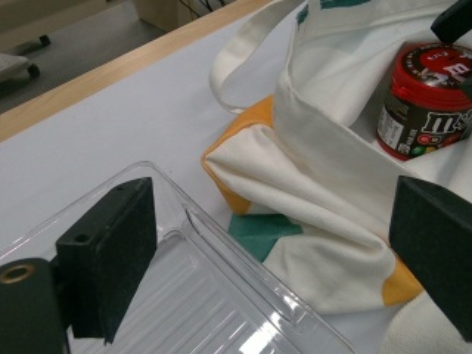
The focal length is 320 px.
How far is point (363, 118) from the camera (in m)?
0.295
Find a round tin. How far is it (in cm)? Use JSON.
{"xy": [427, 121], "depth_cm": 23.1}
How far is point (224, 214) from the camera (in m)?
0.252
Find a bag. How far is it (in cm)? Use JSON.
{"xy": [300, 168], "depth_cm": 19.3}
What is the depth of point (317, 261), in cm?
19.1
